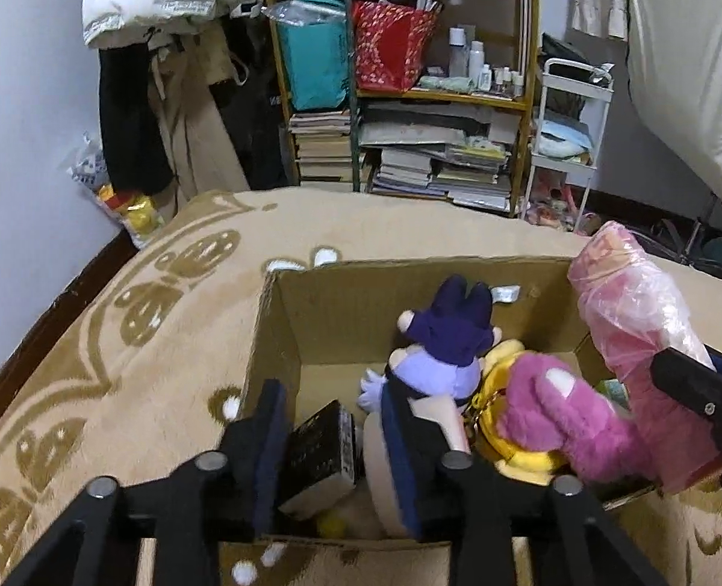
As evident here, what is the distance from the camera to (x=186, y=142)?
0.938 m

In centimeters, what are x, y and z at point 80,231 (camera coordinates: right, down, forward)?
(-89.1, -20.0, 92.9)

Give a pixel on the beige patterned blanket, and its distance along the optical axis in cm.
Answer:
(146, 360), 29.5 cm

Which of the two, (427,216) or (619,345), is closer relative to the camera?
(619,345)

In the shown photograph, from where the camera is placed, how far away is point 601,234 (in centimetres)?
15.9

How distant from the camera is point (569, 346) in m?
0.280

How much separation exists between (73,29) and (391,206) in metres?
1.150

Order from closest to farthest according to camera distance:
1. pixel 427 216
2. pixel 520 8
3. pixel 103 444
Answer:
pixel 103 444 → pixel 427 216 → pixel 520 8

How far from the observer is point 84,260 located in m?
0.979

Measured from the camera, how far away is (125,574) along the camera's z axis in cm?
4.6

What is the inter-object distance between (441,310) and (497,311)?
5.6cm

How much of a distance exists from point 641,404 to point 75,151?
1.294 m

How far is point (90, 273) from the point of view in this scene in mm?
1002

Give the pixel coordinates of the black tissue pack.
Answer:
(321,453)

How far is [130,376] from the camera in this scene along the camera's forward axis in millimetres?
283

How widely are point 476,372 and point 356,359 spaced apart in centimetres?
9.5

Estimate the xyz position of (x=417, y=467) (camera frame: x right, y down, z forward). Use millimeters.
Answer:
(14, 41, 80)

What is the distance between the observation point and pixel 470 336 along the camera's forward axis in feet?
0.699

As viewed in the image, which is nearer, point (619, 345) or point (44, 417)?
point (619, 345)
